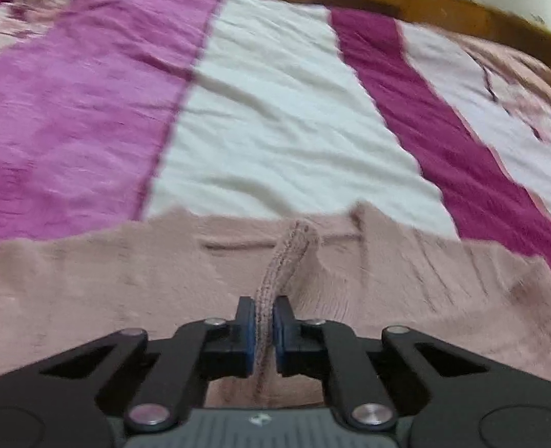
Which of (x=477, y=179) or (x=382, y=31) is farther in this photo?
(x=382, y=31)

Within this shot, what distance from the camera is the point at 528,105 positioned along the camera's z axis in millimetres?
784

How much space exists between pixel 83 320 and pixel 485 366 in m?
0.21

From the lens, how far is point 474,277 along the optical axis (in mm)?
284

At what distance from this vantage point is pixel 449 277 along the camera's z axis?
0.916 feet

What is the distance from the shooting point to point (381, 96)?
594 mm

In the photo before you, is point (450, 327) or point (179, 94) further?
point (179, 94)

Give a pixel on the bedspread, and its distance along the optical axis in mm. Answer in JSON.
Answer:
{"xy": [280, 110], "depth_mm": 471}

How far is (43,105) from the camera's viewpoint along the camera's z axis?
40.7 centimetres

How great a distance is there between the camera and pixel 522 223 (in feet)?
1.19

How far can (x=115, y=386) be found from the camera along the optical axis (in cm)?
6.9

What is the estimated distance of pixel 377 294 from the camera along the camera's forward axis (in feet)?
0.84

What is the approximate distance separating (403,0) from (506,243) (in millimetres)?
2298

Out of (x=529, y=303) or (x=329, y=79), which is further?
(x=329, y=79)

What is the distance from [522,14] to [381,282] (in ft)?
9.15

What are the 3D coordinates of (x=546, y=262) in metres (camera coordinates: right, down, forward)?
(0.281, 0.042, 0.320)

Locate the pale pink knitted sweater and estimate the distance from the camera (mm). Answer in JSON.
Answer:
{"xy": [59, 302], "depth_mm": 205}

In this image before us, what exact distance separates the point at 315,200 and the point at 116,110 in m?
0.27

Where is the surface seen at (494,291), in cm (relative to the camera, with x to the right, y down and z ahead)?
(17.9, 5.6, 27.2)
